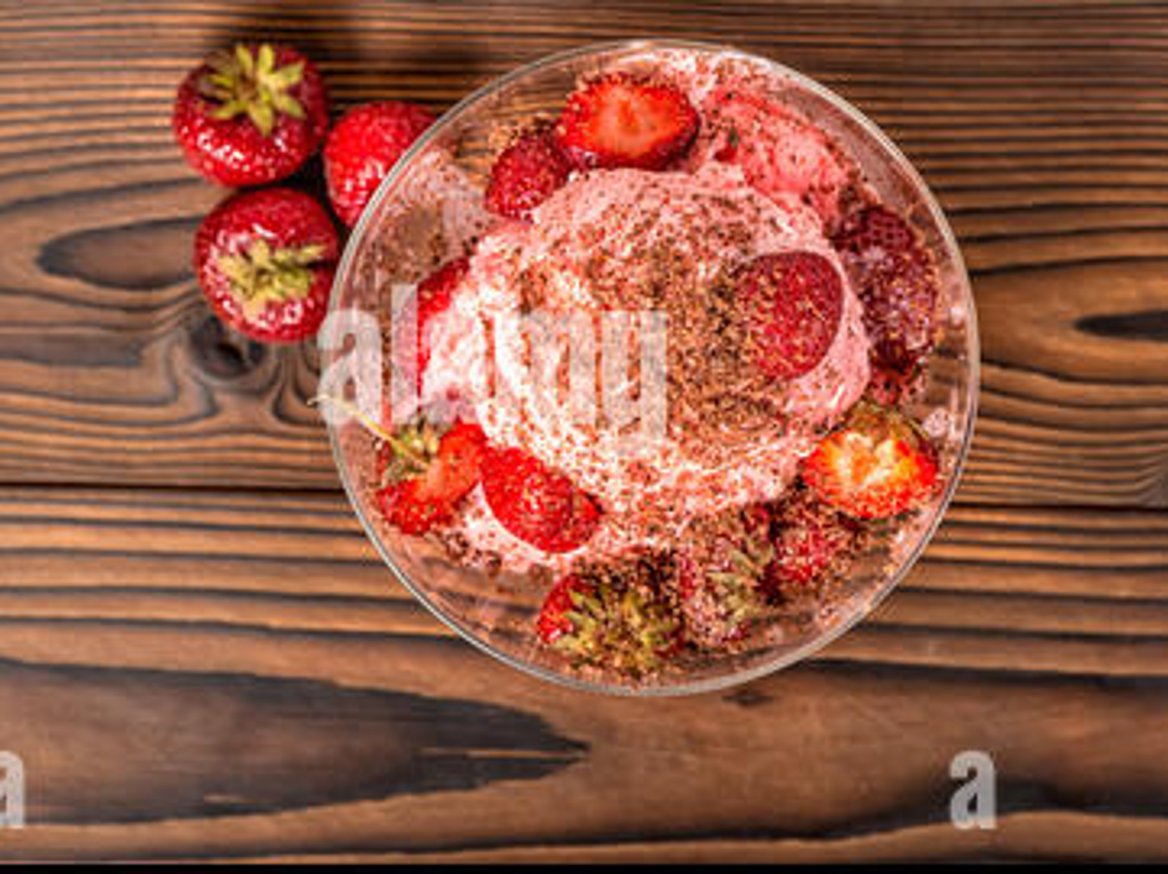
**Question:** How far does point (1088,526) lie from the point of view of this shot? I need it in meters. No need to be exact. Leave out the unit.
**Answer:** 0.35

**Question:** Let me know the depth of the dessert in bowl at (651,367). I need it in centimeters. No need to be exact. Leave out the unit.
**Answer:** 29

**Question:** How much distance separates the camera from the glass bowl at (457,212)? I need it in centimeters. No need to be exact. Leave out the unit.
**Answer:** 32

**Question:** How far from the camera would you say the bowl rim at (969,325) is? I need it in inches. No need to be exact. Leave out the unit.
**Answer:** 12

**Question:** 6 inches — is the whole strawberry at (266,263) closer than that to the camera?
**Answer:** No

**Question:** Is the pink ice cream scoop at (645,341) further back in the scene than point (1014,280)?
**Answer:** No

